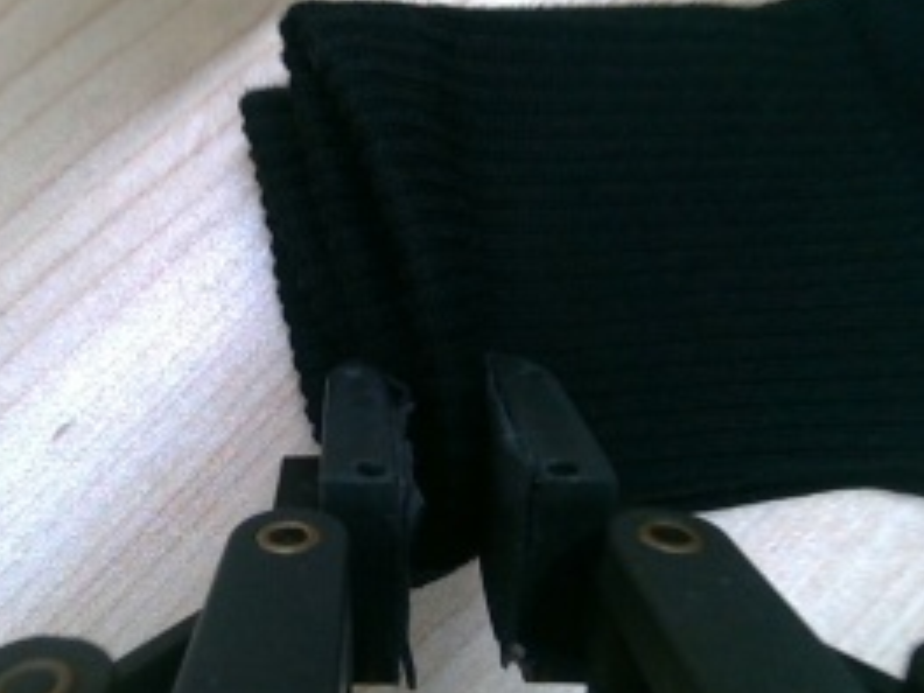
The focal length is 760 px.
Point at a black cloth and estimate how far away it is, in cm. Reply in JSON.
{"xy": [736, 208], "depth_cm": 10.3}
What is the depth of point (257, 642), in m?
0.058
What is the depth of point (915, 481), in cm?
11.5
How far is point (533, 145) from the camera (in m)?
0.100
